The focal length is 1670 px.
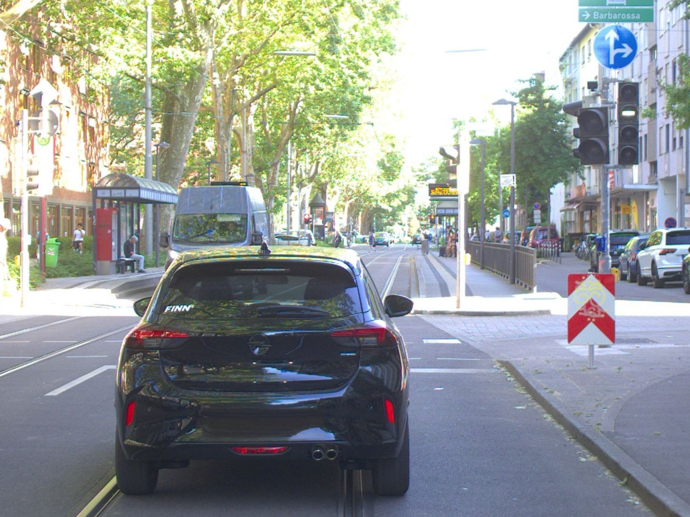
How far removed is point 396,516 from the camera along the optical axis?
925 cm

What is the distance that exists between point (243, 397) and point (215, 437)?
1.04 ft

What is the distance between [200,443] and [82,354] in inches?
489

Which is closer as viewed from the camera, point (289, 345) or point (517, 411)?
point (289, 345)

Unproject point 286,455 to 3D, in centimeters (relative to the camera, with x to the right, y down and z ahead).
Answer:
(-31, 105, 896)

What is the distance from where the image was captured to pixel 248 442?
8.92m

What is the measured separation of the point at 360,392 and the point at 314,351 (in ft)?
1.10

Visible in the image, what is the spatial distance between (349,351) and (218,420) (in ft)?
2.61

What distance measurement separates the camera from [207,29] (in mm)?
64036

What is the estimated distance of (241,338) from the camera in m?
9.03

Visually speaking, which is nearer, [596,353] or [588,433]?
[588,433]

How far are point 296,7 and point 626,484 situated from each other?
64.0m

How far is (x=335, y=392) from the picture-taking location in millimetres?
9013

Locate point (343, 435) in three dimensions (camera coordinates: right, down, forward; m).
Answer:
(-0.01, 0.94, 8.94)

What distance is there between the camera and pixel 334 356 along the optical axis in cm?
906

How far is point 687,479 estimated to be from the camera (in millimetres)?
9938

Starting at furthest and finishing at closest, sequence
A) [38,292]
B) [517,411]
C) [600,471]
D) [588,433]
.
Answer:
[38,292] > [517,411] > [588,433] > [600,471]

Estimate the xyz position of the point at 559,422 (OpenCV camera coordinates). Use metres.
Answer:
(1.78, 1.35, 13.83)

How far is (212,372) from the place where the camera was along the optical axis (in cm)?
901

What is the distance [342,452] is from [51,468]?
8.05 feet

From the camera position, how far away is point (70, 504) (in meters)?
9.44

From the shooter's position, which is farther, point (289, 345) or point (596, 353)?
point (596, 353)

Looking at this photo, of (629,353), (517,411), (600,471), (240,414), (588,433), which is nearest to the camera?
(240,414)
